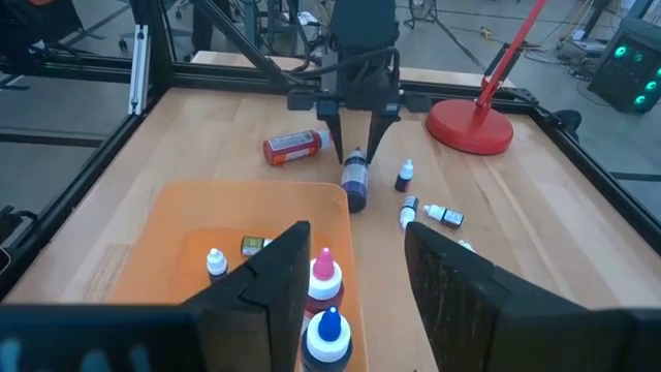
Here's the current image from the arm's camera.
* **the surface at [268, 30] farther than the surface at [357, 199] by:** 222.7 cm
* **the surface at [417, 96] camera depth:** 42.2 cm
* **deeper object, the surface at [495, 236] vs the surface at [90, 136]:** The surface at [90, 136]
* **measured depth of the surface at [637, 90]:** 266.8 cm
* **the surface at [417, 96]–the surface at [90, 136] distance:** 201.7 cm
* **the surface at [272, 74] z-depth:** 61.9 cm
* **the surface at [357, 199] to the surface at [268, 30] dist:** 260.5 cm
